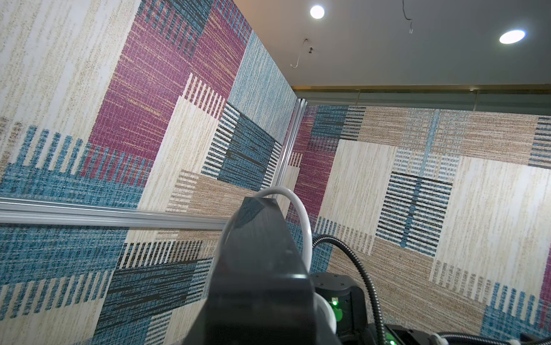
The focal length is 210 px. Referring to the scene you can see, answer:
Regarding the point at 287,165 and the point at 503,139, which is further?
the point at 287,165

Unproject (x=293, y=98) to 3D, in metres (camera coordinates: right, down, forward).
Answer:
(0.077, -0.316, 0.962)

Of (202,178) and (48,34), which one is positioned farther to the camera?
(202,178)

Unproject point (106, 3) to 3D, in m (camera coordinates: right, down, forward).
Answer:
(-0.266, -0.248, 0.309)

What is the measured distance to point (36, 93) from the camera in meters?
0.27

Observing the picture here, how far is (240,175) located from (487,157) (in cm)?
75.2

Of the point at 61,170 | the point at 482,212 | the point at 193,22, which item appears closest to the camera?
the point at 61,170

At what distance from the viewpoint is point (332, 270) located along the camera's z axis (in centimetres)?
77.6

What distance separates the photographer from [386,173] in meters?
0.77

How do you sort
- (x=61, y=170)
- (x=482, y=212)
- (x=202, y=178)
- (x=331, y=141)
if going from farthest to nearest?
(x=331, y=141)
(x=482, y=212)
(x=202, y=178)
(x=61, y=170)

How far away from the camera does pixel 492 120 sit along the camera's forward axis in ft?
2.21

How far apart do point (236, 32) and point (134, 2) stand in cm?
28.1

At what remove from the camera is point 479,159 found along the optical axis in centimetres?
66.8

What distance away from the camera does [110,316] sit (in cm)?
45.6

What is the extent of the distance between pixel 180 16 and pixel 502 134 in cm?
90.9

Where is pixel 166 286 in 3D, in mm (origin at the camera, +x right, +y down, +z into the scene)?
(-314, 305, 579)

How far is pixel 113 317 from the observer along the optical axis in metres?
0.46

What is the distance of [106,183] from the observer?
0.38m

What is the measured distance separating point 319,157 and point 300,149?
3.77 inches

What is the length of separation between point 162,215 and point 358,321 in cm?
44.7

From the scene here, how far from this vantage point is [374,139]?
0.81m

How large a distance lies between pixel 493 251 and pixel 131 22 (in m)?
0.99

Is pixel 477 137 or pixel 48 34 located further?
pixel 477 137
